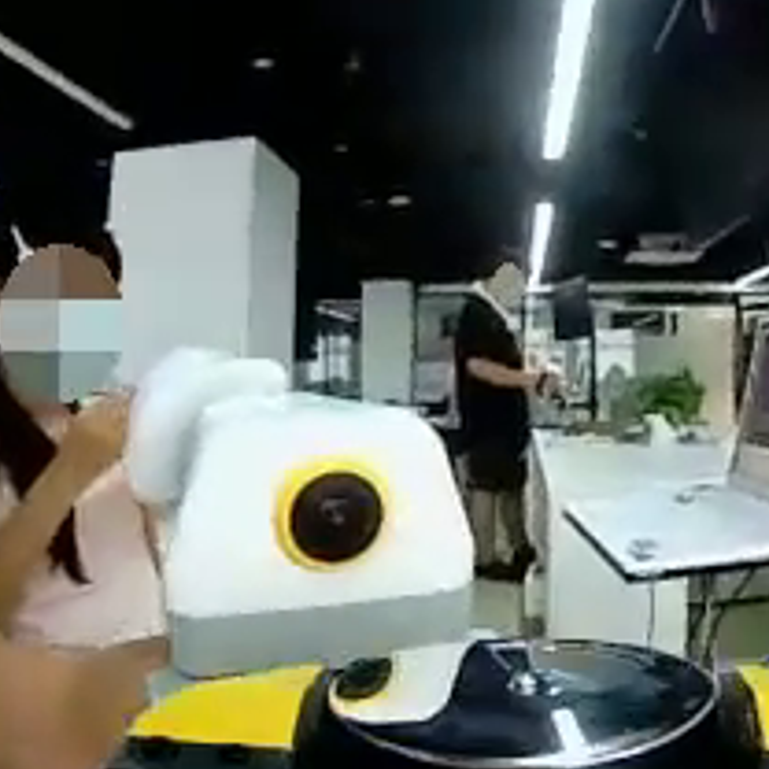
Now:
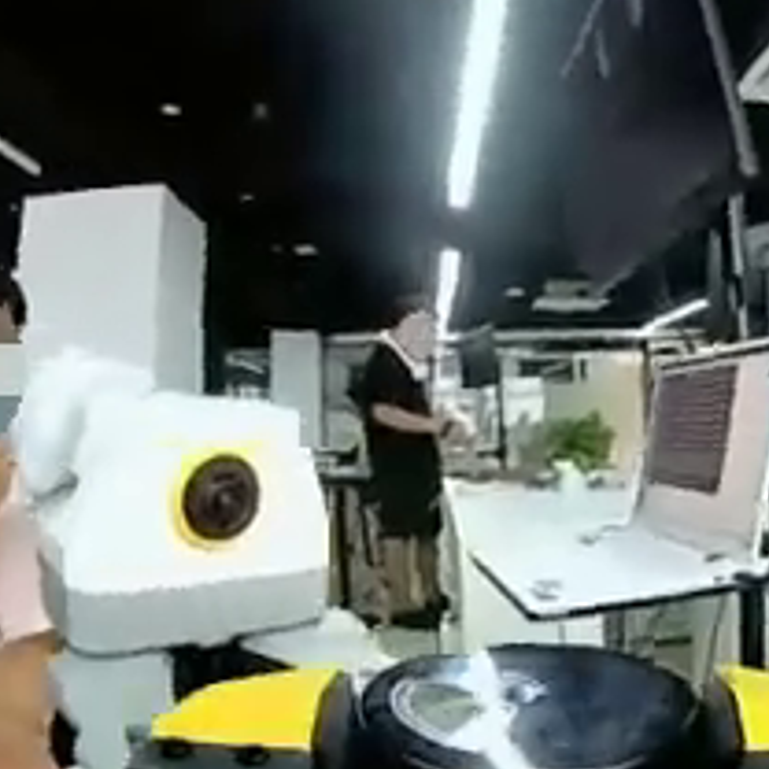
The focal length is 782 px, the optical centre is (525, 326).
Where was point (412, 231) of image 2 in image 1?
[506, 183]
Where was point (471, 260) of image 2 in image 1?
[565, 212]
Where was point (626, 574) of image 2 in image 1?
[721, 535]
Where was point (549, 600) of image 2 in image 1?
[644, 560]
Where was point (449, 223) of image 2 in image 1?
[543, 176]
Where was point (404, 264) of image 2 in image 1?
[498, 216]
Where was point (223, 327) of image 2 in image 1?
[314, 277]
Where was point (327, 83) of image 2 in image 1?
[420, 36]
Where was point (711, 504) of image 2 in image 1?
out of view
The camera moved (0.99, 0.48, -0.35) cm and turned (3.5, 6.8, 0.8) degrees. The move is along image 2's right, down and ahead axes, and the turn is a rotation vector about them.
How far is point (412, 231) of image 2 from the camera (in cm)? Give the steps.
Match in image 1: (506, 183)
Lens distortion: small
Without the rotation = (506, 183) rotated by (-3.5, -6.8, -0.8) degrees = (411, 232)
Disparity in x = 411 − 412 = -1 px, too small to triangulate
Depth by eye ≈ 605.3 cm
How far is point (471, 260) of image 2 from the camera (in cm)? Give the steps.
Match in image 1: (565, 212)
Lens distortion: small
Without the rotation = (565, 212) rotated by (-3.5, -6.8, -0.8) degrees = (471, 260)
Disparity in x = 471 − 471 = 0 px, too small to triangulate
Depth by eye ≈ 601.4 cm
